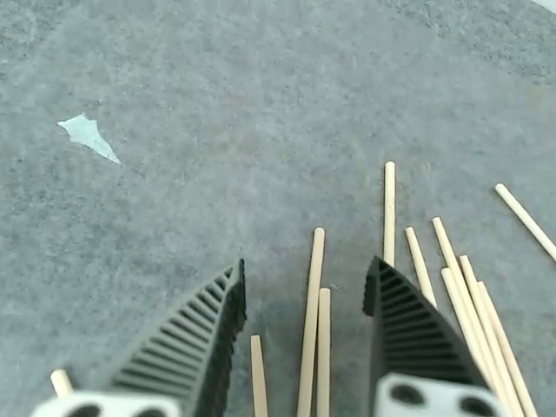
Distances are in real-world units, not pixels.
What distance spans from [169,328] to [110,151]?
9.7 cm

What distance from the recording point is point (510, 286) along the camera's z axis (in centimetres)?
20.5

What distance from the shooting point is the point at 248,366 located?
0.16 m

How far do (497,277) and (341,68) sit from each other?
0.445ft

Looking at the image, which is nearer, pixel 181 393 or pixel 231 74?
pixel 181 393

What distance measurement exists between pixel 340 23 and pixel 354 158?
0.08 m

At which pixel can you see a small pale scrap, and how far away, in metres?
(89, 138), 0.164 metres

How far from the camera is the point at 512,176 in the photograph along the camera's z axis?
0.22 metres

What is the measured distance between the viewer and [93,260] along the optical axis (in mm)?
153

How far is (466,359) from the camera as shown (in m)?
0.08

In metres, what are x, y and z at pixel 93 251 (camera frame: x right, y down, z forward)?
(-0.069, 0.018, 0.154)

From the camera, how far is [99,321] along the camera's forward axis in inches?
5.85

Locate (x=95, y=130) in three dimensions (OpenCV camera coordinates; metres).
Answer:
(-0.073, -0.031, 0.166)

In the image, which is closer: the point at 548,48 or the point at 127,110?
the point at 127,110

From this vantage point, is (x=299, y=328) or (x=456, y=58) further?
(x=456, y=58)

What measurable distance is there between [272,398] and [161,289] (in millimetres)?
62

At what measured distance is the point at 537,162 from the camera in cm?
23.0

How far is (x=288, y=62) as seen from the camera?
202 mm
